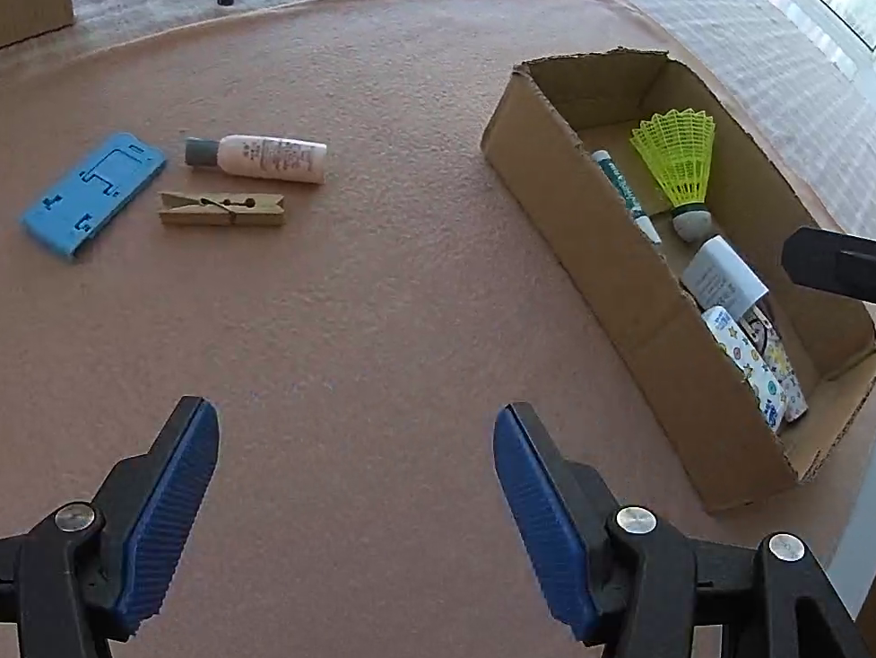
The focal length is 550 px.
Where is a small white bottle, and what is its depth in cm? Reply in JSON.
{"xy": [275, 158], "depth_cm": 27.0}
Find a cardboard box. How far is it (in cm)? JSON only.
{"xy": [620, 81], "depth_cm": 33.3}
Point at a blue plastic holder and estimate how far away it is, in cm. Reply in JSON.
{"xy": [121, 166], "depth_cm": 26.5}
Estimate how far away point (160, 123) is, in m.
0.29
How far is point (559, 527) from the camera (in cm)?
7.8
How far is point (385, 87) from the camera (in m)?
0.34
